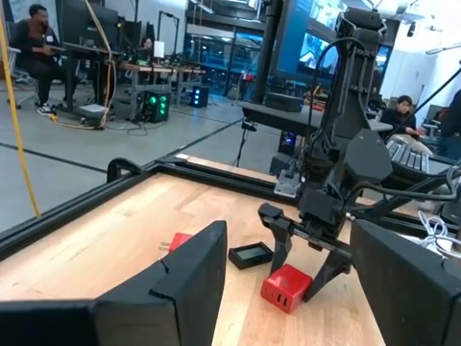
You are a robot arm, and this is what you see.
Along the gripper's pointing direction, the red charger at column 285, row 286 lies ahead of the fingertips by 0.222 m.
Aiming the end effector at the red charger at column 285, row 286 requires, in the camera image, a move down.
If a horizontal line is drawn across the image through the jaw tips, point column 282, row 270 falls below it.
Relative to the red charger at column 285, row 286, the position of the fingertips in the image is higher.
